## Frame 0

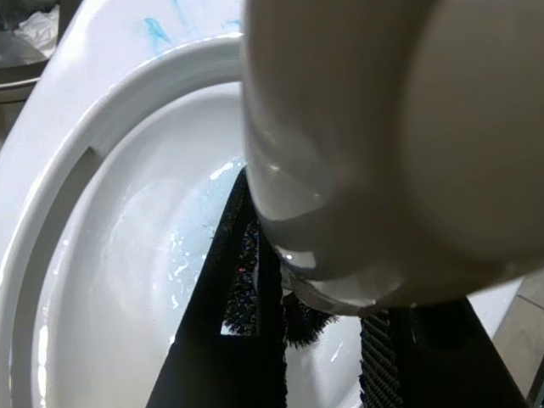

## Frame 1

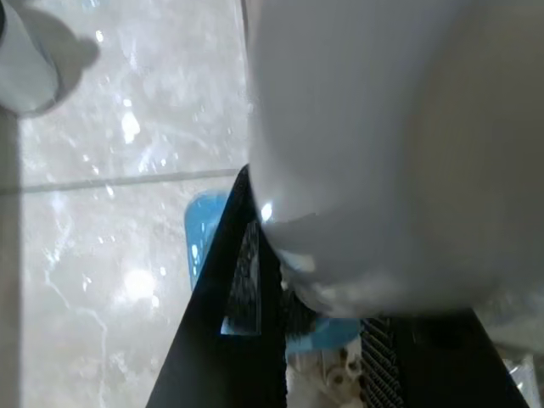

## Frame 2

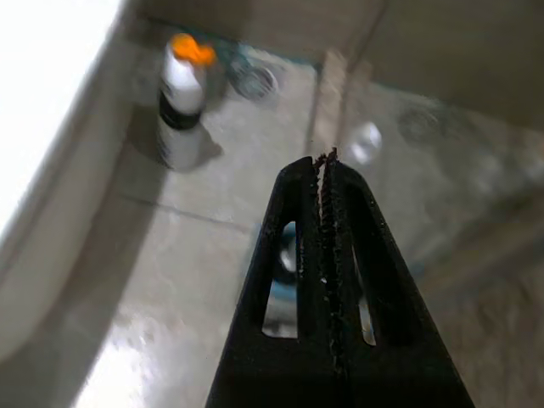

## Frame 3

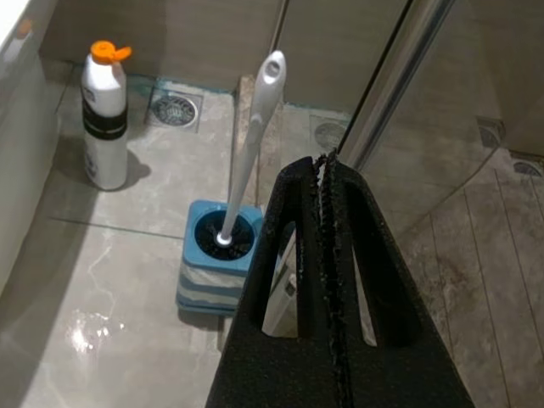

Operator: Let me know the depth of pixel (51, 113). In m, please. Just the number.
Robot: 0.878
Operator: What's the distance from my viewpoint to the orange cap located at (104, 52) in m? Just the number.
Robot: 0.719
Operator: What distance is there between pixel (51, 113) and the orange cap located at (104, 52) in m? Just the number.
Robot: 0.216
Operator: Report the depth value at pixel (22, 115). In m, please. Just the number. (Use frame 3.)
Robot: 0.750
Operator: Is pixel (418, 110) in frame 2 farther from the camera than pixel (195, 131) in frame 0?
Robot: Yep.
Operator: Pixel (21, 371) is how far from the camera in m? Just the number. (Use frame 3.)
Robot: 0.713
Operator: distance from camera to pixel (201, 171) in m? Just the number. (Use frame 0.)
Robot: 0.533
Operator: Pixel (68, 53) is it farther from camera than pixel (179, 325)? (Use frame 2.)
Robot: Nope.
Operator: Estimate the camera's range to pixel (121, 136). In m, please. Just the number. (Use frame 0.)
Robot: 0.461
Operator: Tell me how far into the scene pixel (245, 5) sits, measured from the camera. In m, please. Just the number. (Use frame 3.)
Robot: 0.955
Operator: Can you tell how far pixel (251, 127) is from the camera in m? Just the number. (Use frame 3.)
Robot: 0.556
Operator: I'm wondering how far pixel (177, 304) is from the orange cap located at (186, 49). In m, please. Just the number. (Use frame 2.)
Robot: 0.368
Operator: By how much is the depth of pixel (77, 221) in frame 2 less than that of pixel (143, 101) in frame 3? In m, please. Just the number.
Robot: 0.283
